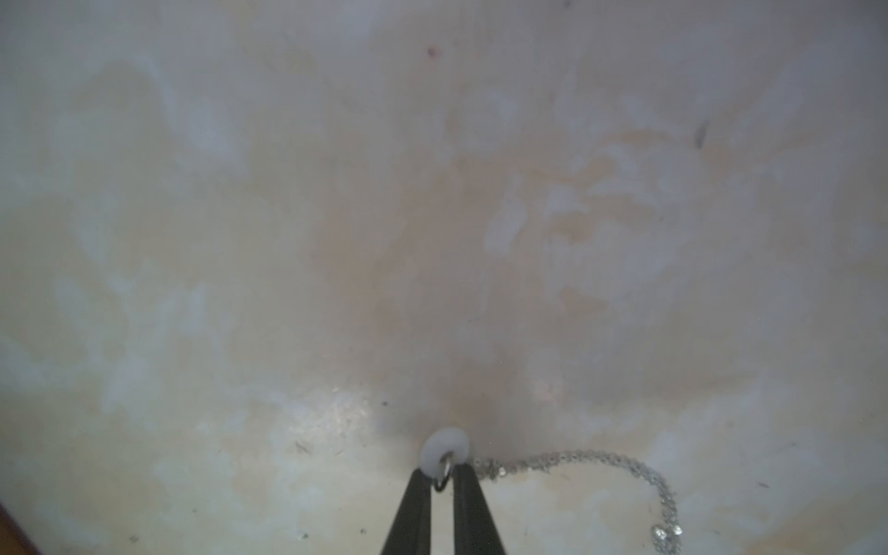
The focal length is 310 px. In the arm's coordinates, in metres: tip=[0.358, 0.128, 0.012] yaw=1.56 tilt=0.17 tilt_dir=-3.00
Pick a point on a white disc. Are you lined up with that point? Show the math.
White disc: pixel (445, 445)
Going straight down, the gripper lands at: (441, 466)
Gap right in the picture ≈ 0.001 m
Gap up in the picture ≈ 0.007 m
Picture right, in the arm's axes = (cos(yaw), sin(yaw)) = (cos(1.56), sin(1.56)) = (0.011, 1.000)
Picture up, in the arm's axes = (-sin(yaw), cos(yaw)) = (-1.000, 0.011)
Move = gap right · picture right + gap up · picture up = 0.001 · (0.011, 1.000) + 0.007 · (-1.000, 0.011) = (-0.007, 0.001) m
New position = tip + move = (0.358, 0.128) + (-0.007, 0.001) = (0.351, 0.129) m
Length of the move = √((-0.007)² + 0.001²) = 0.007 m
Lined up (within 0.02 m)? 0.007 < 0.02, so yes
